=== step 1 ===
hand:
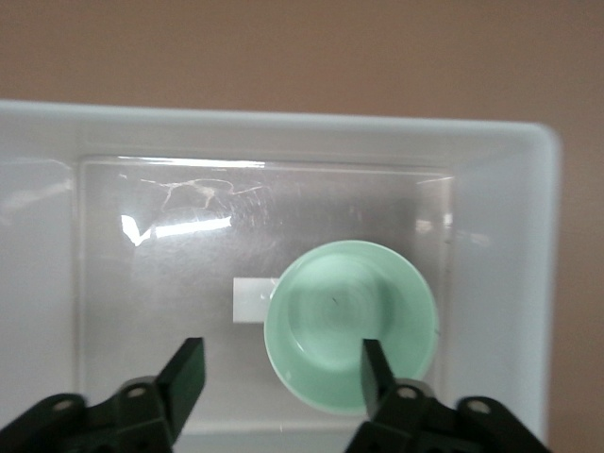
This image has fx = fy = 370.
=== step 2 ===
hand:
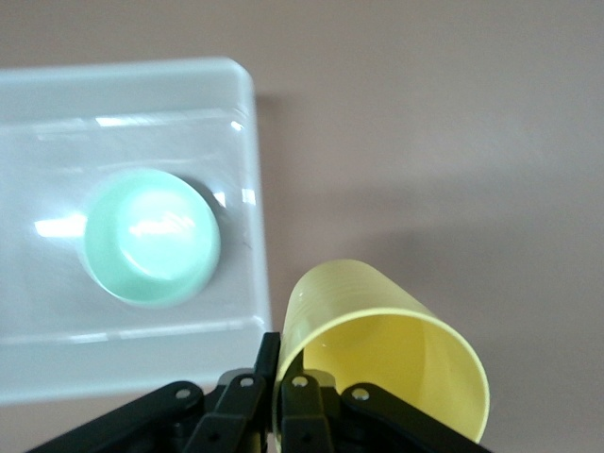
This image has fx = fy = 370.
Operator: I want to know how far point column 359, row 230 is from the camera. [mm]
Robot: 375 mm
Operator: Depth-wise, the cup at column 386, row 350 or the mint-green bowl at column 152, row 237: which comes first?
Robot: the cup
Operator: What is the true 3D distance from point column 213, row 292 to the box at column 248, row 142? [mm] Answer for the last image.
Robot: 153 mm
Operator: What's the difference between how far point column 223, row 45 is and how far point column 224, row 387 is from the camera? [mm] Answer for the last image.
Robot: 232 mm
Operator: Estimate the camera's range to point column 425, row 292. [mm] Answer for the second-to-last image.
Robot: 256 mm
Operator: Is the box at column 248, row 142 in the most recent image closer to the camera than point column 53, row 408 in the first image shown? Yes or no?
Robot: no
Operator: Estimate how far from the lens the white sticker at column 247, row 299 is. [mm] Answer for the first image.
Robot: 288 mm
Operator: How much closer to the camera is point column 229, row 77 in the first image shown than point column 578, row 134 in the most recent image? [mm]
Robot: 101 mm
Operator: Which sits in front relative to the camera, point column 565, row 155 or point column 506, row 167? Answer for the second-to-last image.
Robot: point column 506, row 167
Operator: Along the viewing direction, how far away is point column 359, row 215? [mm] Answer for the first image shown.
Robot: 292 mm
